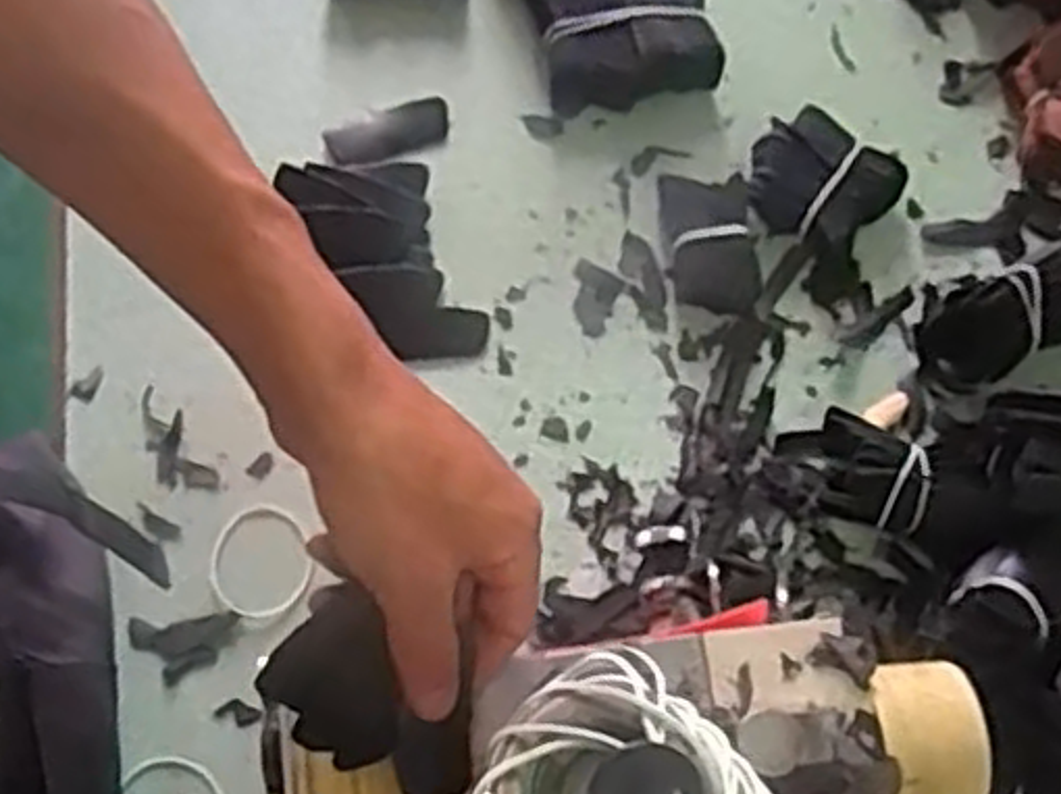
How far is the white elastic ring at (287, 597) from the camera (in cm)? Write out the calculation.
Edges: (264, 503), (264, 625)
Physical size ≈ 5.9 cm
Size in pixels = 625 - 503 = 122 px
Focal length ≈ 1290 px
Distance = focal length × physical size / size in pixels = 1290 × 5.9 / 122 = 62.4 cm
